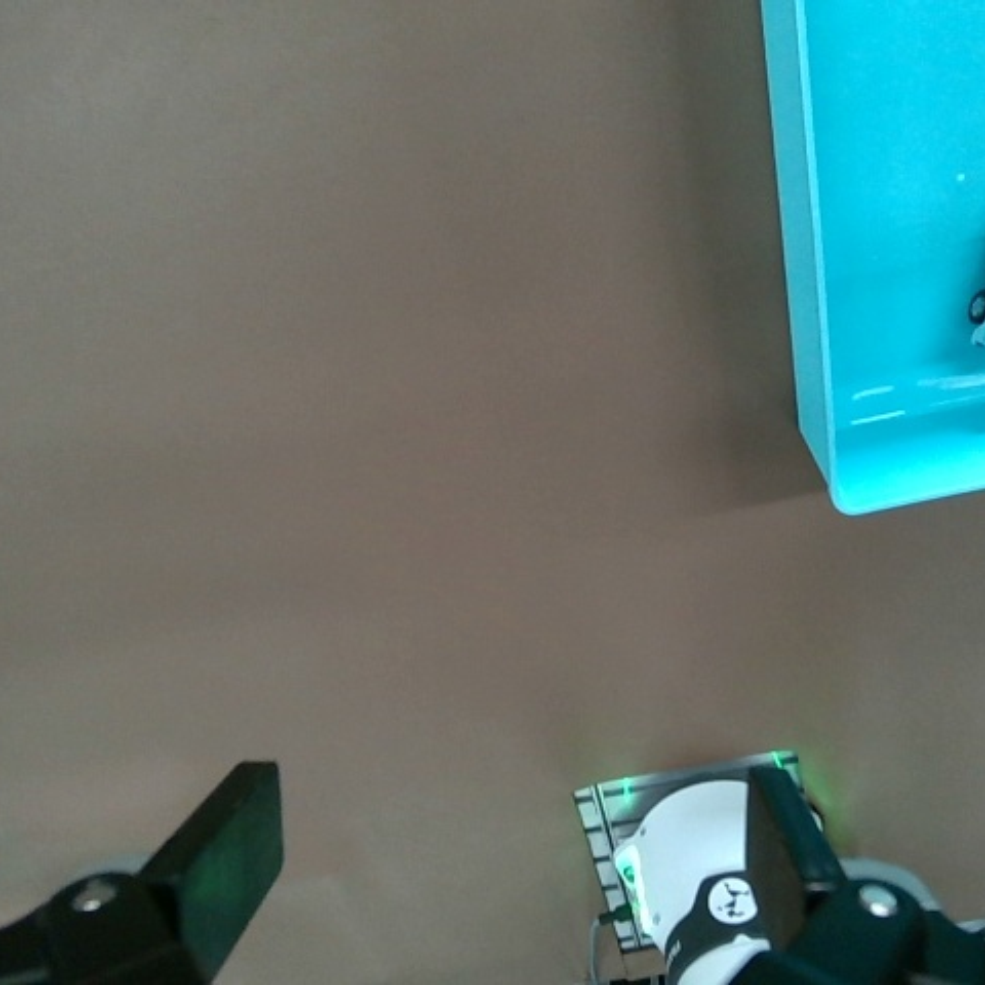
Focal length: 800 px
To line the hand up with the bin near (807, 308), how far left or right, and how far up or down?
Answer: Right 14.7 centimeters, up 13.2 centimeters.
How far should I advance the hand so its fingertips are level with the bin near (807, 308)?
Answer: 30.4 centimeters.
